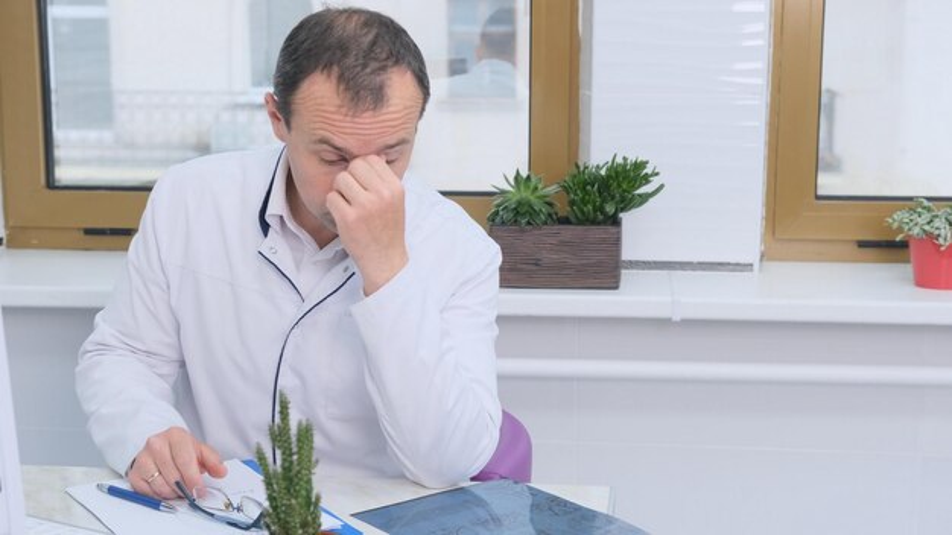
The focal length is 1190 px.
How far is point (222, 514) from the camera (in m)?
1.328
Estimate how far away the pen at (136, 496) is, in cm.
137.3
